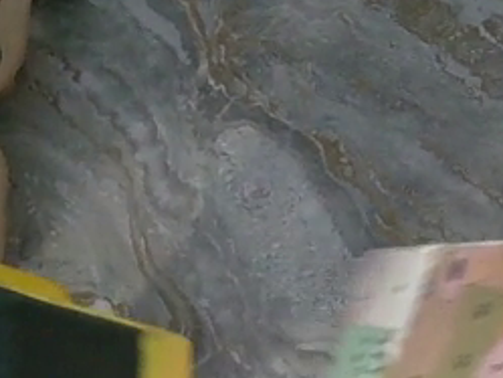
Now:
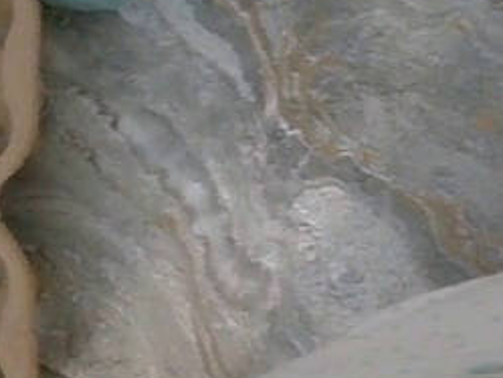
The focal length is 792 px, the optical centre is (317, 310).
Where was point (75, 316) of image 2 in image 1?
[30, 225]
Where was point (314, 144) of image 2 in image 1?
[234, 96]
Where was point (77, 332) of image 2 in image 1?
[31, 238]
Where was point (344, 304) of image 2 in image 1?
[253, 213]
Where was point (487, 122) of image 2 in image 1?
[362, 84]
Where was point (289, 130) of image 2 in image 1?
[216, 85]
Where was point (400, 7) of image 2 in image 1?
[301, 4]
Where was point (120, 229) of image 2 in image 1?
[74, 157]
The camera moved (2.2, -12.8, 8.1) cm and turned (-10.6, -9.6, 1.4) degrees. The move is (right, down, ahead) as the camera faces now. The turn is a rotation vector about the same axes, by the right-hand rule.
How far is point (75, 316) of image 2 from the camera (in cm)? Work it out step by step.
In image 1: (30, 225)
Lens distortion: small
Corrected for the turn = (30, 225) rotated by (10.6, 9.6, -1.4) degrees = (162, 85)
Parallax in y = 85 - 316 = -231 px
Pixels from centre = 85 - 310 = -225 px
Depth = (focal length * move down - pixels from centre * move ahead) / parallax = (792 * (-12.8) - (-225) * 8.1) / (-231) = (-10137.6 - (-1822.5)) / (-231) = -8315.1 / (-231) = 36.0 cm
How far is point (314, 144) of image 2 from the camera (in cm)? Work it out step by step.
In image 1: (234, 96)
Lens distortion: small
Corrected for the turn = (234, 96) rotated by (10.6, 9.6, -1.4) degrees = (359, -70)
Parallax in y = -70 - 144 = -214 px
Pixels from centre = -70 - 310 = -380 px
Depth = (focal length * move down - pixels from centre * move ahead) / parallax = (792 * (-12.8) - (-380) * 8.1) / (-214) = (-10137.6 - (-3078)) / (-214) = -7059.6 / (-214) = 33.0 cm
